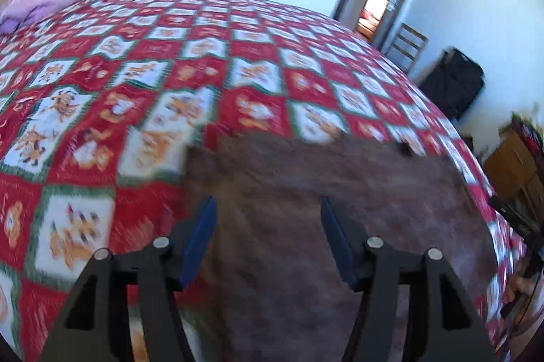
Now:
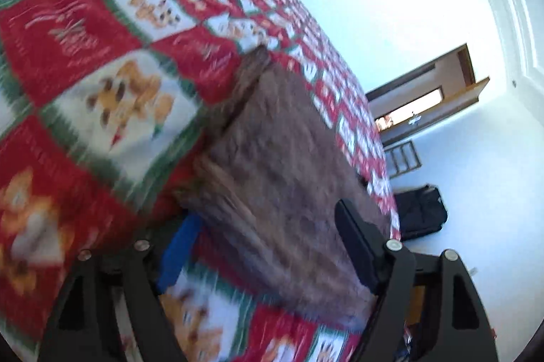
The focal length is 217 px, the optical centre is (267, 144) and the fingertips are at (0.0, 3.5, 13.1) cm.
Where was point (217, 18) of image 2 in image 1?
[127, 152]
